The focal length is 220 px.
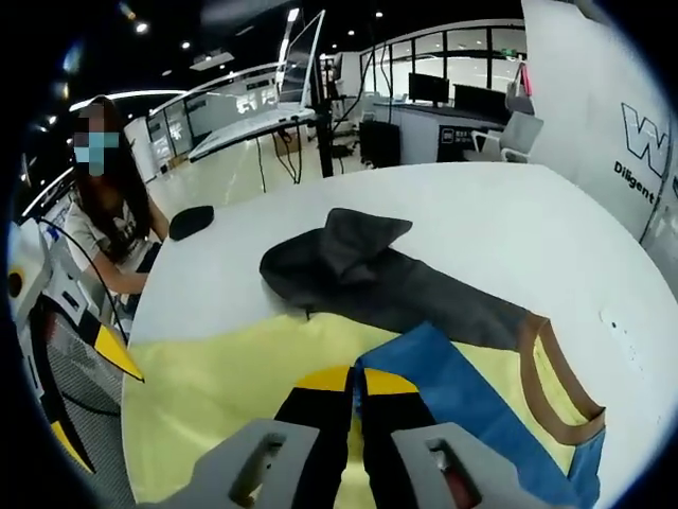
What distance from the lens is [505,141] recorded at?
1355mm

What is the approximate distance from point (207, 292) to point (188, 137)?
18.984 ft

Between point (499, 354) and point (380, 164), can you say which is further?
point (380, 164)

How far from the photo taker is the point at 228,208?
0.359 metres

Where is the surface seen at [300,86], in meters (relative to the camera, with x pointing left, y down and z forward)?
(0.105, -0.361, 0.334)

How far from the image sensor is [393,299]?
0.631 ft

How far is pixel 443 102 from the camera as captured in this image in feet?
6.667

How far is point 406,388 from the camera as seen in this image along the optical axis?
0.276 ft

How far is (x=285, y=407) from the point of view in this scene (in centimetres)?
6.6

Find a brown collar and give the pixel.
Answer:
[551, 371]

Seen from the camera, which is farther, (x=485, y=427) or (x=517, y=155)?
(x=517, y=155)

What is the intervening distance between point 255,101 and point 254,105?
109mm

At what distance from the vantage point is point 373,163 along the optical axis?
7.747 feet

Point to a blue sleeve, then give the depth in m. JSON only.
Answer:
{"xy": [466, 392], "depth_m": 0.124}

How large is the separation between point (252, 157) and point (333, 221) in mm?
3932

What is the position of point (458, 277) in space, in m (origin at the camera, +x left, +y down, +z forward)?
(-0.107, 0.012, 0.210)

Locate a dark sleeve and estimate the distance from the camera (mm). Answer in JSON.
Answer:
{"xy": [360, 270], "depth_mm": 203}

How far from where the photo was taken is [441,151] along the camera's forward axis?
66.15 inches

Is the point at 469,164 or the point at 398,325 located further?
the point at 469,164

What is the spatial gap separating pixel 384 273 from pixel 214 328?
0.577ft
